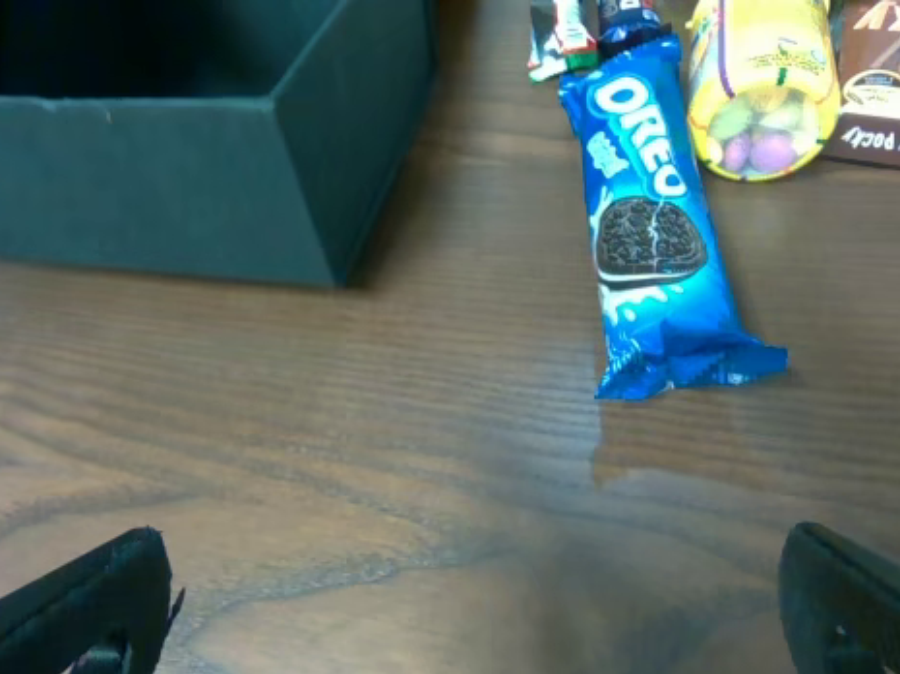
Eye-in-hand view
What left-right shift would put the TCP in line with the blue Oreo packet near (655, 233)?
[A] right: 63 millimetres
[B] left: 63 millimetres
A
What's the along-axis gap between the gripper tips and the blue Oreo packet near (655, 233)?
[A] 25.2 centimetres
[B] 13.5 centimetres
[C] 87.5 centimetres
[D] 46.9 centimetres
B
